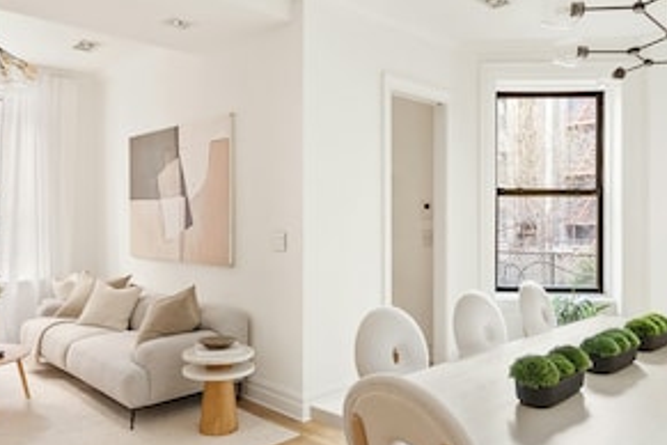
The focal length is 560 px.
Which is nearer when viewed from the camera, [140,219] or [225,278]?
[225,278]

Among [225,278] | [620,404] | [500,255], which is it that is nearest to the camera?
[620,404]

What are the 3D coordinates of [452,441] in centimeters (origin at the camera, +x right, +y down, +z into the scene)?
(23, 41, 106)

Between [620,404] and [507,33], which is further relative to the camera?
[507,33]

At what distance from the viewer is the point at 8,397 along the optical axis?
3.99 m

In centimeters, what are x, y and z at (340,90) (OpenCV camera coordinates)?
(5, -89, 384)

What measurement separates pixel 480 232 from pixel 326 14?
7.56ft

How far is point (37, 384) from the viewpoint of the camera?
433 cm

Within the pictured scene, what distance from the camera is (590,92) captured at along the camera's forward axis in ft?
16.3

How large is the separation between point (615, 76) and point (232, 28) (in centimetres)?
238

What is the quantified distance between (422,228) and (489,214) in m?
0.59

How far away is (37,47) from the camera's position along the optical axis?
5.08 m

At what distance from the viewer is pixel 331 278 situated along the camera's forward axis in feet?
12.4

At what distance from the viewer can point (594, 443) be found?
4.51 ft

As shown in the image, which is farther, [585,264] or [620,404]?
[585,264]

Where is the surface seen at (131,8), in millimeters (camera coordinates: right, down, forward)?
(-1189, -1263, 3364)

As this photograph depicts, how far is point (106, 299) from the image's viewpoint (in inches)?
181

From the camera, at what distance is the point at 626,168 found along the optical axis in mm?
4569

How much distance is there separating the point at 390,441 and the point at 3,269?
5.40 metres

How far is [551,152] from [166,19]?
341 cm

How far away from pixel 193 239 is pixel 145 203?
87cm

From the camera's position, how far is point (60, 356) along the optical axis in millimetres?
4219

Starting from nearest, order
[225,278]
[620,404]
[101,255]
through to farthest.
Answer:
1. [620,404]
2. [225,278]
3. [101,255]
